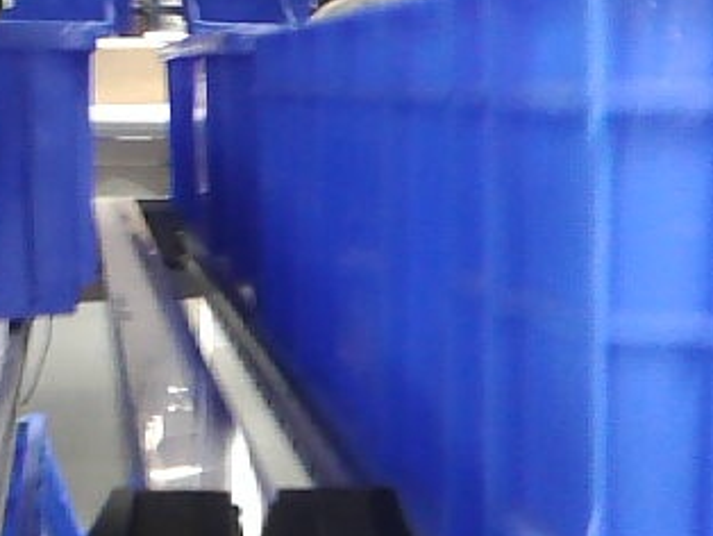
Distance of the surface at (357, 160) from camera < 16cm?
no

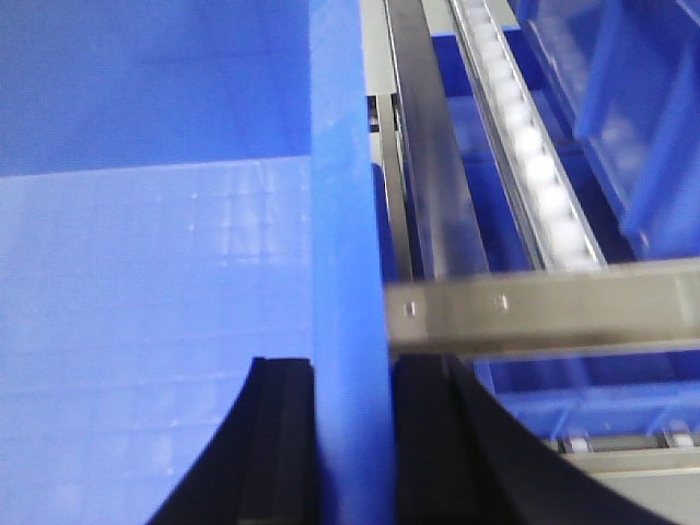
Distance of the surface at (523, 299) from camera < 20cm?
no

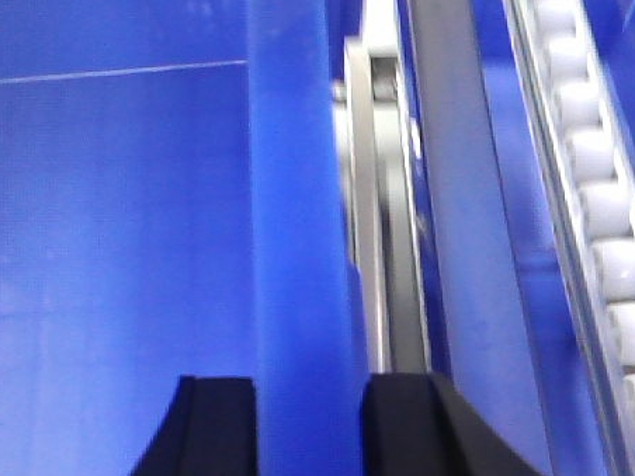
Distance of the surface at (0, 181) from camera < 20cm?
no

